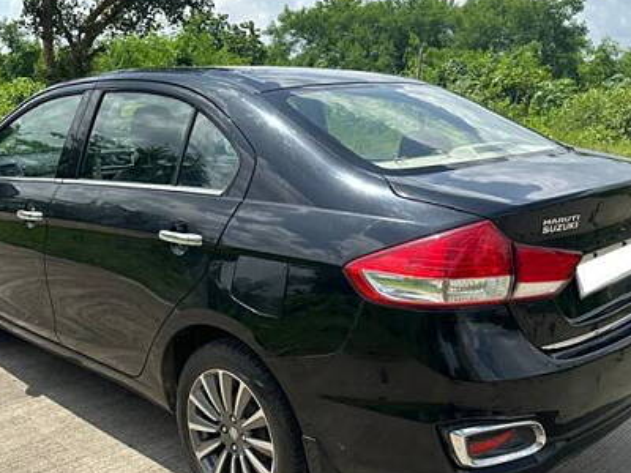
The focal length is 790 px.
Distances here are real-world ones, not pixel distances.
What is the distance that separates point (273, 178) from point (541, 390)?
43.1 inches

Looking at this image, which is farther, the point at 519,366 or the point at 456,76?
the point at 456,76

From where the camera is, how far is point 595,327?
8.21 ft

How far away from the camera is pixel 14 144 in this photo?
410cm

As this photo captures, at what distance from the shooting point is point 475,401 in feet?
7.23

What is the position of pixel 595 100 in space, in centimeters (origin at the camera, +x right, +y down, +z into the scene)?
(907, -441, 2610)

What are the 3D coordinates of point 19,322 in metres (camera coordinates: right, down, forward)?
(-1.51, 0.44, 3.99)

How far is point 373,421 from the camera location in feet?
7.64

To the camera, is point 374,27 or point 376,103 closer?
point 376,103

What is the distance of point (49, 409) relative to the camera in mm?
3880

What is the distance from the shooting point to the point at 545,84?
101 ft

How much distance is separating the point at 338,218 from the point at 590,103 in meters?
25.3

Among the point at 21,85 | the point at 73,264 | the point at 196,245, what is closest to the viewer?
the point at 196,245

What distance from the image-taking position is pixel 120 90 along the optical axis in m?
3.46

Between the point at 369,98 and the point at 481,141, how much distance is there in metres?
0.48

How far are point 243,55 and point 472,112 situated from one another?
36890 mm

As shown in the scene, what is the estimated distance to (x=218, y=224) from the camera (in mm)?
2743

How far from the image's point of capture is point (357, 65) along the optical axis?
71746mm

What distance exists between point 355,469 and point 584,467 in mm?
1300

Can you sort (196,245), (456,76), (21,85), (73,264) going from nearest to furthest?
(196,245) < (73,264) < (21,85) < (456,76)

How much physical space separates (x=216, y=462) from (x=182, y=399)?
0.27 metres

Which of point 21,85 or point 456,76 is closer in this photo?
point 21,85

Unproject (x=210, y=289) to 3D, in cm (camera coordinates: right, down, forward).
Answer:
(-36, 18, 272)
